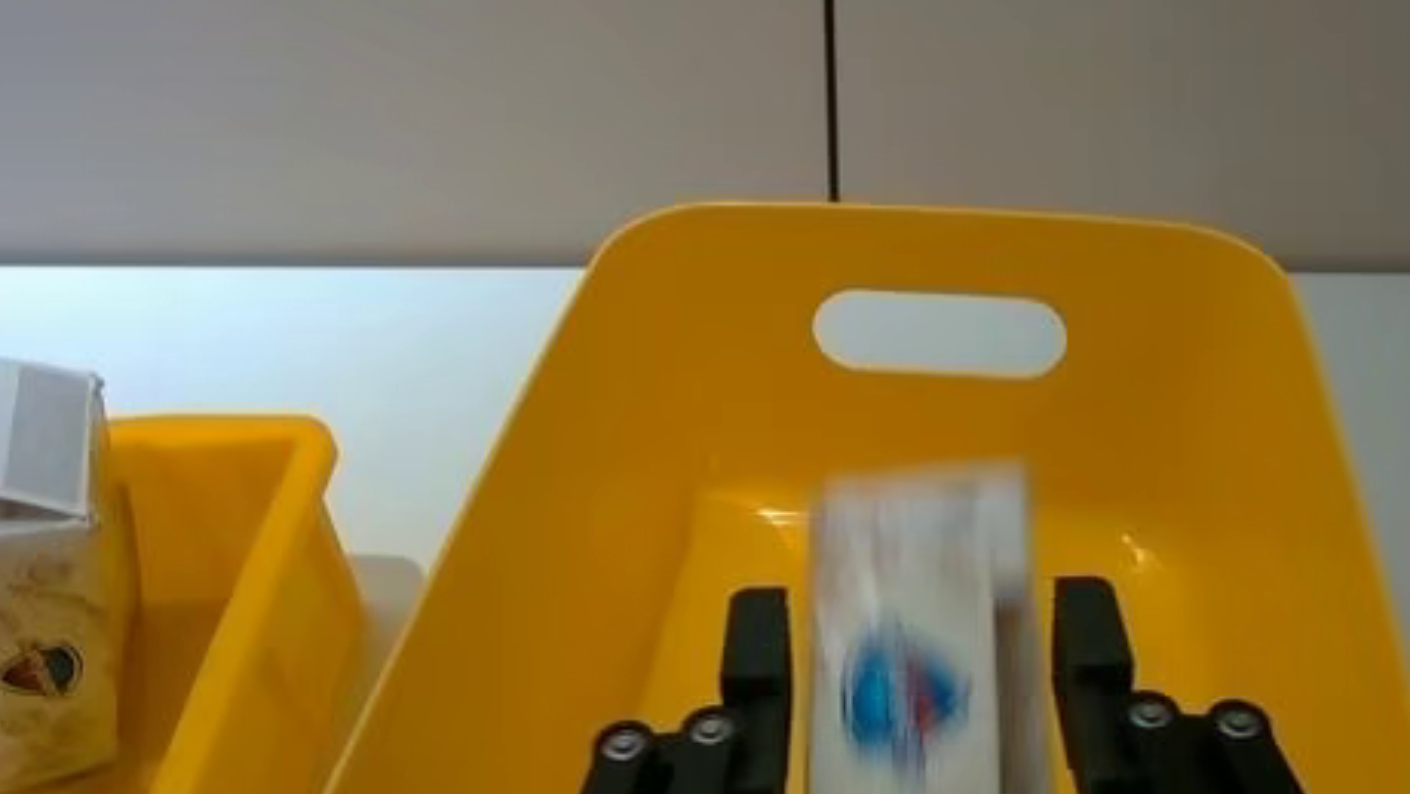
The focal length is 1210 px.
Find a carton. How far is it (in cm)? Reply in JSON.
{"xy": [35, 574], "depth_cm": 29.5}
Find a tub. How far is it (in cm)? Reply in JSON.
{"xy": [504, 639], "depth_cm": 28.5}
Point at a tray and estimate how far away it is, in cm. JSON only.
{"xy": [259, 639], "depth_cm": 30.6}
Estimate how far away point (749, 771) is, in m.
0.149
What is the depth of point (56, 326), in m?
0.512
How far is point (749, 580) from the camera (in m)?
0.410
